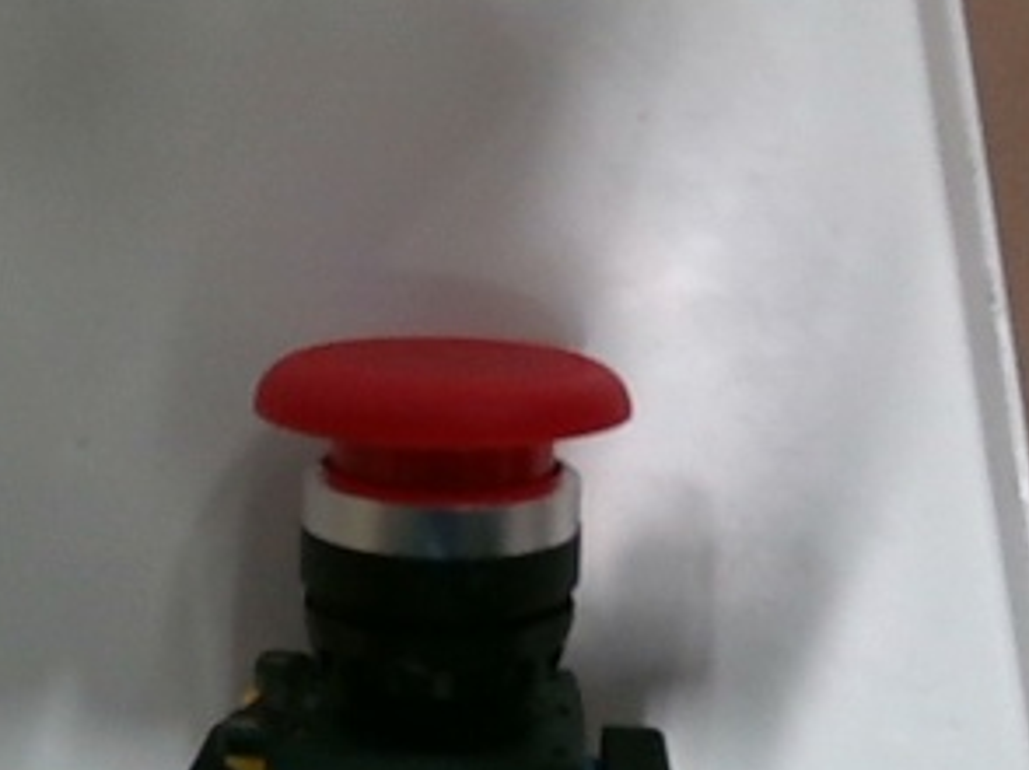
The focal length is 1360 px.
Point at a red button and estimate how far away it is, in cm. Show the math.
Pixel: (449, 418)
Opposite edges: (267, 420), (624, 420)
Span in the image = 624 - 267 = 357 px
True span: about 3.6 cm
Depth = focal length * true span / span in the image = 1360 * 3.6 / 357 = 13.7 cm
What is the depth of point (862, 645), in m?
0.164
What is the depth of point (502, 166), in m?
0.158
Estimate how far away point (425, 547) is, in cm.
13.2
